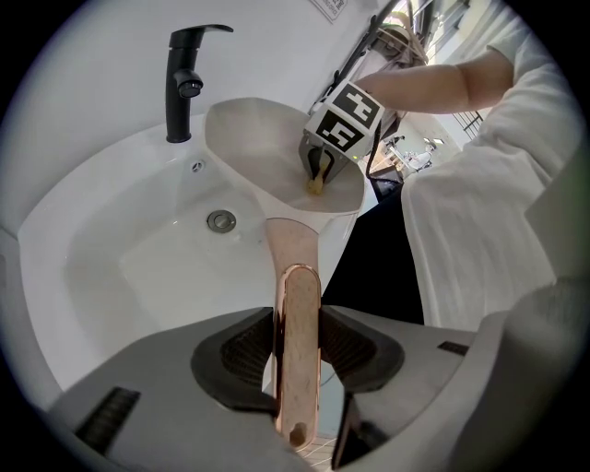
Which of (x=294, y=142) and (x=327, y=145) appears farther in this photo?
(x=294, y=142)

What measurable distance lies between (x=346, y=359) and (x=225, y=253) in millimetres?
257

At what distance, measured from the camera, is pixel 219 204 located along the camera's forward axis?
29.4 cm

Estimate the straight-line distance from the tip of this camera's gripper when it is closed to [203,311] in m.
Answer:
0.19

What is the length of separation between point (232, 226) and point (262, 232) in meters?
0.07

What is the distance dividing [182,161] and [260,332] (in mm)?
263

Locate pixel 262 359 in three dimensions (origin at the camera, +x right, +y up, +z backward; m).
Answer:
(-0.023, -0.085, -0.077)

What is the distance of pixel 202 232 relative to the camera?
0.25 m

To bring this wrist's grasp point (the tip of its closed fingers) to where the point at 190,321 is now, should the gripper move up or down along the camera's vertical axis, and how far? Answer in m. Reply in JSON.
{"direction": "down", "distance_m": 0.082}

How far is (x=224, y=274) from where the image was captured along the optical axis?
0.23 meters

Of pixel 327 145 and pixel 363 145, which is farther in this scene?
pixel 327 145

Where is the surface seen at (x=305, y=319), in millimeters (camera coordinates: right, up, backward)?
(7, -57, -88)

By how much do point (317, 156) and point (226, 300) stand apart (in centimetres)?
30.6

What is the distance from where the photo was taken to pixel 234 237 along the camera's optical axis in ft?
0.91

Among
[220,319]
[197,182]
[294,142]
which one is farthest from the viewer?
[294,142]

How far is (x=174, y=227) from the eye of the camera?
223 millimetres

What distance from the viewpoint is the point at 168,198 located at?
186 mm

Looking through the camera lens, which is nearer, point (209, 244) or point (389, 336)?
point (389, 336)

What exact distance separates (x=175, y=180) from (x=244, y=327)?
25.4cm

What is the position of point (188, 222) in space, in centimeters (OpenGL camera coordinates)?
(-21.7, 3.1, -24.2)

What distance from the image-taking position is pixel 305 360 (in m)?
0.08

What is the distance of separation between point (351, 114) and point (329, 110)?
2.6 cm

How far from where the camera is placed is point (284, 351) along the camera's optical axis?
0.257ft

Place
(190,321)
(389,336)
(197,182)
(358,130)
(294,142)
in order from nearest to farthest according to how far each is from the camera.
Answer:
1. (389,336)
2. (358,130)
3. (190,321)
4. (197,182)
5. (294,142)

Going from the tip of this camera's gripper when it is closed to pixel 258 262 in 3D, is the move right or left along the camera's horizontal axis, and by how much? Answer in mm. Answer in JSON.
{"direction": "left", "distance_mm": 82}

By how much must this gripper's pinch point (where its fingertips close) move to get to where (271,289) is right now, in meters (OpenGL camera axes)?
(-0.053, -0.047, -0.145)

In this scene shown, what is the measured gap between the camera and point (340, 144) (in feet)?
0.52
